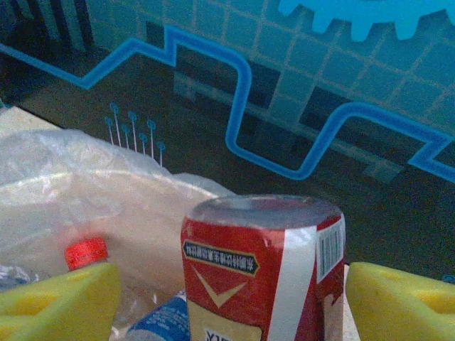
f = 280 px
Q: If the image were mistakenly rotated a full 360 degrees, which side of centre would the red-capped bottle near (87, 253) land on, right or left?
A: left
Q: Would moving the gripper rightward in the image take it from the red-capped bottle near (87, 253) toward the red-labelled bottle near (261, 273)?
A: yes
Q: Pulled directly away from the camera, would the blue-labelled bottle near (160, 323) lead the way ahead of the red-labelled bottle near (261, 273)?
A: yes
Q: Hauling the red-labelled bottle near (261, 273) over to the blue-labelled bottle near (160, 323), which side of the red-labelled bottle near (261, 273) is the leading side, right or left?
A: left
